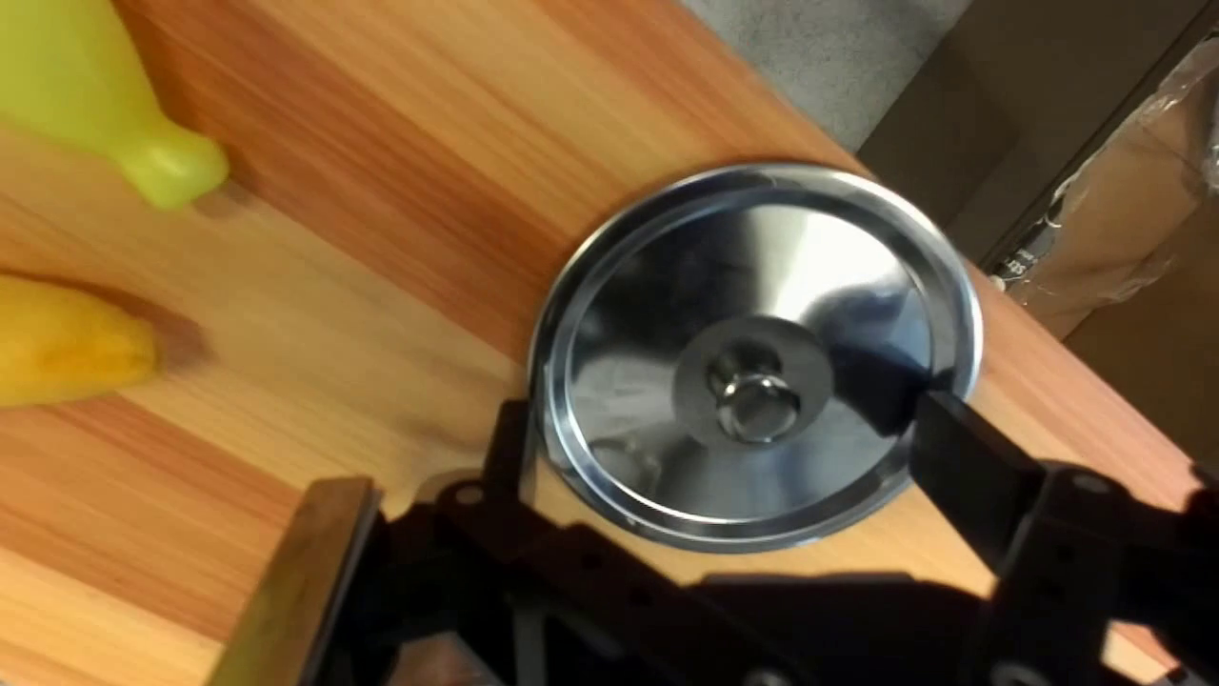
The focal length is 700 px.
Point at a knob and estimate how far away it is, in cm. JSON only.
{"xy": [757, 408], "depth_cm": 15.5}
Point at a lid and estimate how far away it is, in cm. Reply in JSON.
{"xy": [751, 296], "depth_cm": 15.1}
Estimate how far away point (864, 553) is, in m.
0.189
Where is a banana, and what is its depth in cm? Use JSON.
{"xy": [70, 85], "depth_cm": 11.3}
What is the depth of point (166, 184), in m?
0.124
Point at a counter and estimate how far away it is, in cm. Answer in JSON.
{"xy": [380, 218], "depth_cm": 14.5}
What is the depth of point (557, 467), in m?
0.168
